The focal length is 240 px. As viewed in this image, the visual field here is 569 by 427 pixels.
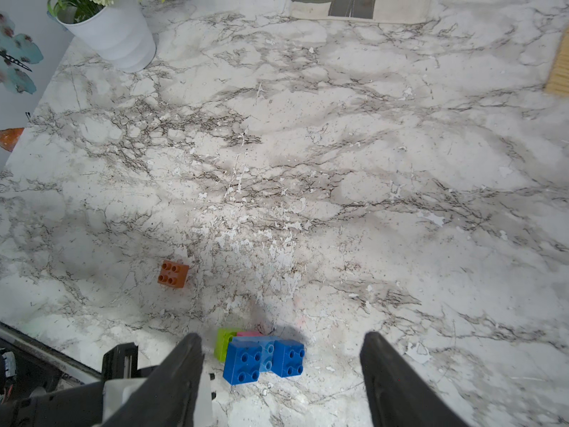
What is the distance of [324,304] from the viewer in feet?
1.03

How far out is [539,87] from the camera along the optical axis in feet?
1.13

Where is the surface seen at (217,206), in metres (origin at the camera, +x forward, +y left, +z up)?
(0.376, 0.106, 0.010)

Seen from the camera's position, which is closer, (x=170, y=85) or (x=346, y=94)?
(x=346, y=94)

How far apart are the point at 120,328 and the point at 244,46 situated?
50.0 centimetres

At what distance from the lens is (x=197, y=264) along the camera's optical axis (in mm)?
357

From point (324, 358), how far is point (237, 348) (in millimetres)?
120

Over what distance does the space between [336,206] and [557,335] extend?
27.0cm

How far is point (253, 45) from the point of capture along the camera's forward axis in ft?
1.48

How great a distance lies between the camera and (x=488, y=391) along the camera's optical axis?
268 millimetres

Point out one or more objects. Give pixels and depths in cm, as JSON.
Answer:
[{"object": "orange brick", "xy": [172, 274], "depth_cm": 33.8}]

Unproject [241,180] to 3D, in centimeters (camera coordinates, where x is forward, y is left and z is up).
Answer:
(38.1, 7.0, 4.9)

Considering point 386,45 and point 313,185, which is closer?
point 313,185

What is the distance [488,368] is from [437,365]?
0.165 ft

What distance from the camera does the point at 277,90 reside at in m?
0.41

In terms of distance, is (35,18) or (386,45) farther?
(35,18)

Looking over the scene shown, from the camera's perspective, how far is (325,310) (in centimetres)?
31.3

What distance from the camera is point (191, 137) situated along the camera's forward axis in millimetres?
419
